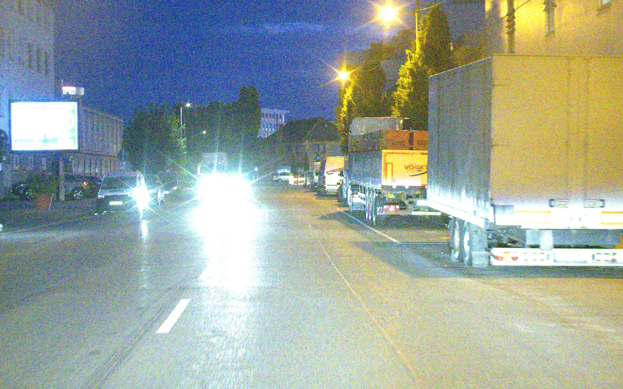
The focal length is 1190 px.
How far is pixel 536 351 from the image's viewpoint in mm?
10178

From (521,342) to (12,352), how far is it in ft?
14.7

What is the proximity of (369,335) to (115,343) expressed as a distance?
2.35 metres

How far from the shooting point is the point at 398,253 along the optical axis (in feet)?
74.6

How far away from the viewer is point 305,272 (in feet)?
60.4

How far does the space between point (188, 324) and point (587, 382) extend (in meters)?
4.42

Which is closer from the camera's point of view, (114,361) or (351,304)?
(114,361)

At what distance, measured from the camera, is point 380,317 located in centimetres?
1240

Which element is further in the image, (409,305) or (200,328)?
(409,305)

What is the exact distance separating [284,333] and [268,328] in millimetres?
310

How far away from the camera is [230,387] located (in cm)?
839

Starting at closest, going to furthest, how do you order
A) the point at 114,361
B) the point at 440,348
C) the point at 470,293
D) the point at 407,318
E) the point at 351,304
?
the point at 114,361
the point at 440,348
the point at 407,318
the point at 351,304
the point at 470,293

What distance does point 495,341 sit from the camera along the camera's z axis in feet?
35.3

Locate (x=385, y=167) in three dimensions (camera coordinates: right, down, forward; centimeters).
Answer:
(218, -79, 3508)

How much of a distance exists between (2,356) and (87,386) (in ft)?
6.31

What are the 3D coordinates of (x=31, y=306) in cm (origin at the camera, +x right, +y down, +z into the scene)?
(-327, 130, 1385)

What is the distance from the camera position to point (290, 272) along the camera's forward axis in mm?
18430

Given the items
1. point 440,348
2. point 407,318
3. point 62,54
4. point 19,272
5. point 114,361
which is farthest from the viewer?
point 62,54

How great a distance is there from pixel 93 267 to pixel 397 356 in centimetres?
1109

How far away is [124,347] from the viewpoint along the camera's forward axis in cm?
1015

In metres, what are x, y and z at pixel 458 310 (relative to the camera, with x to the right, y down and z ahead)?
(1.62, 1.27, 13.05)

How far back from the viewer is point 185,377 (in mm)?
8672

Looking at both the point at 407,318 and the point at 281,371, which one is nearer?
the point at 281,371
